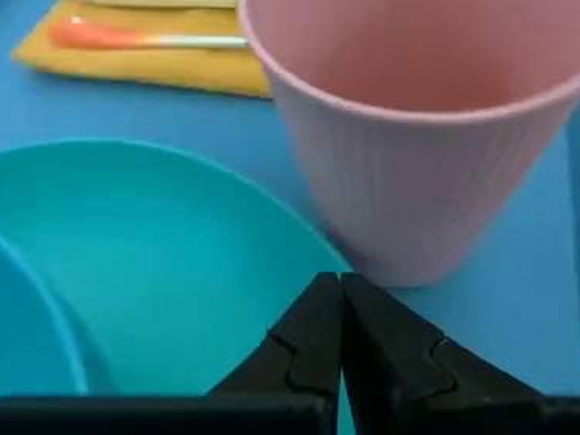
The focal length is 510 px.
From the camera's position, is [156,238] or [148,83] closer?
[156,238]

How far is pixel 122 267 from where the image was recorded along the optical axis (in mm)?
187

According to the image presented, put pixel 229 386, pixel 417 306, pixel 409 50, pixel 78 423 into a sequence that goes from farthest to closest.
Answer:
pixel 417 306
pixel 409 50
pixel 229 386
pixel 78 423

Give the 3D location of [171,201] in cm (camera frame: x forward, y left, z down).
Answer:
(18.4, 4.3, -0.6)

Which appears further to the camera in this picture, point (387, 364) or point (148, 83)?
point (148, 83)

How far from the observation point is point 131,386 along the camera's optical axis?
166 millimetres

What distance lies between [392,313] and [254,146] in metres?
0.153

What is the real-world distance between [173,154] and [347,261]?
0.071 m

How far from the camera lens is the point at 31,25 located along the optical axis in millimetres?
284

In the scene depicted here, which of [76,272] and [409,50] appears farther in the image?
[76,272]

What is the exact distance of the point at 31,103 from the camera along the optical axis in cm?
25.2

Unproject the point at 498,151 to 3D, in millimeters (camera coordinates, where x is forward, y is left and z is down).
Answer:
(96, -40, -13)

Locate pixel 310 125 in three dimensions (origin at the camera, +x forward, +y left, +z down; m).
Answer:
(0.101, -0.004, -0.019)

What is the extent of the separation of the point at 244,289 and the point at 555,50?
0.116 m

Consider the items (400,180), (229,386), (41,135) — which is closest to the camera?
(229,386)

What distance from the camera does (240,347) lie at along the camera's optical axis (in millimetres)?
167

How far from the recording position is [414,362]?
6.5 centimetres

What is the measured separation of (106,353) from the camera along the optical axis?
17.3cm

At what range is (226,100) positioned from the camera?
0.784ft

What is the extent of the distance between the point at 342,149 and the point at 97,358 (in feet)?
0.224

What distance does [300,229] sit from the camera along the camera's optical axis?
6.21 inches

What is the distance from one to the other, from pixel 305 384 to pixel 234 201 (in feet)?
0.382

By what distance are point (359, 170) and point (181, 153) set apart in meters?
0.088
